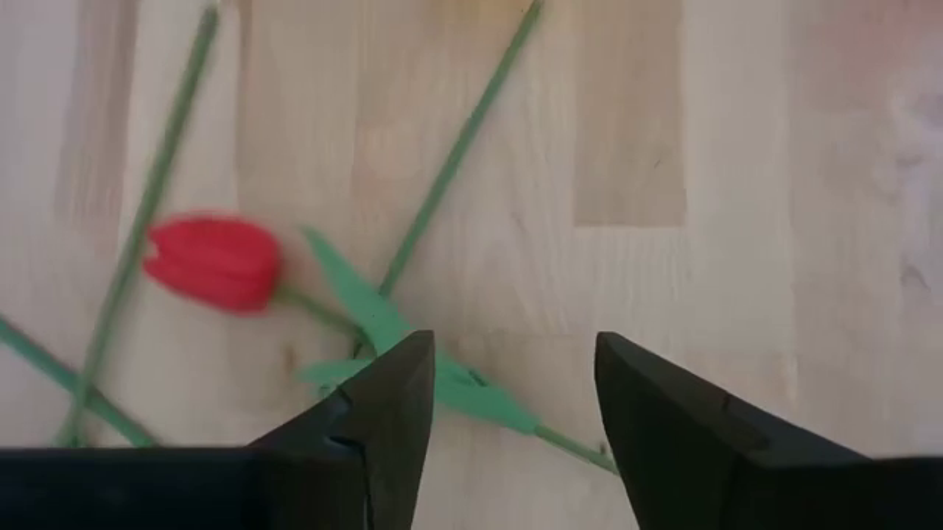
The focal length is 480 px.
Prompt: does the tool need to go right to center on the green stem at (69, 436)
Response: no

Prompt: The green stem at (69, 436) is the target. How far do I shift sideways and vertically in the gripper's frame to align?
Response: left by 168 mm, down by 70 mm

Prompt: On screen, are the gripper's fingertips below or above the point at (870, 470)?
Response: above

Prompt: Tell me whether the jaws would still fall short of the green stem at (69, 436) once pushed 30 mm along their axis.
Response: yes

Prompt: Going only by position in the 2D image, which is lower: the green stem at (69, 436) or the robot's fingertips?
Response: the green stem at (69, 436)

